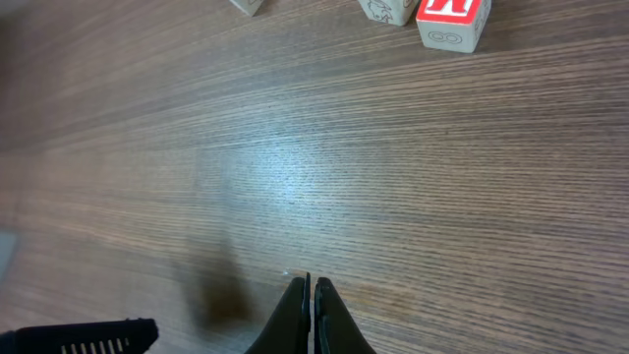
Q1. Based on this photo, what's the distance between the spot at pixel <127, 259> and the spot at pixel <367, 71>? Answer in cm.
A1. approx. 28.3 centimetres

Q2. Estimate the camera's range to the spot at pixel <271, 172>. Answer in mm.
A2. approx. 244 millimetres

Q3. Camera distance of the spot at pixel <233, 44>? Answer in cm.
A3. approx. 28.9 centimetres

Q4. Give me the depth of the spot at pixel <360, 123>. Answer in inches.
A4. approx. 8.5 inches

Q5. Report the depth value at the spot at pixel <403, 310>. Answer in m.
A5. approx. 0.184 metres

